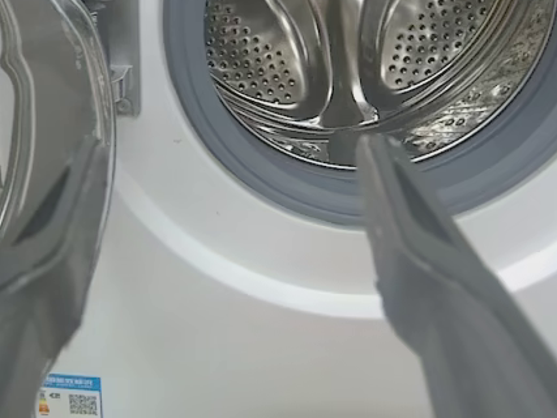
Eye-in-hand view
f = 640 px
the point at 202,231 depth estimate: 55.3 cm.
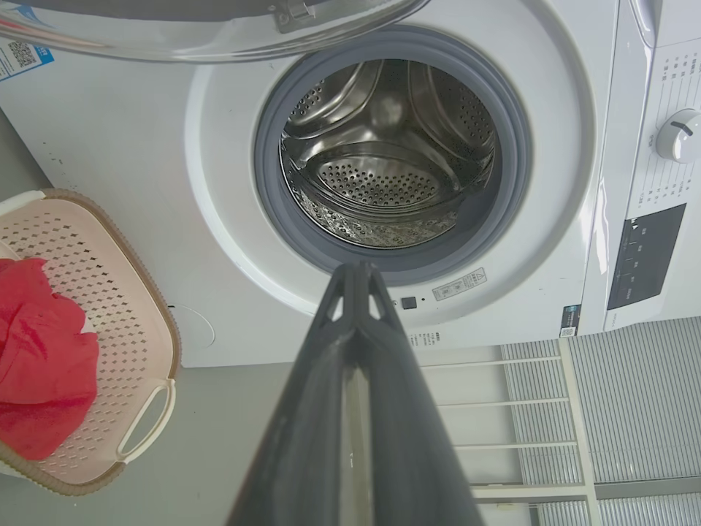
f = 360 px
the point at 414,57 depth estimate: 37.5 cm.
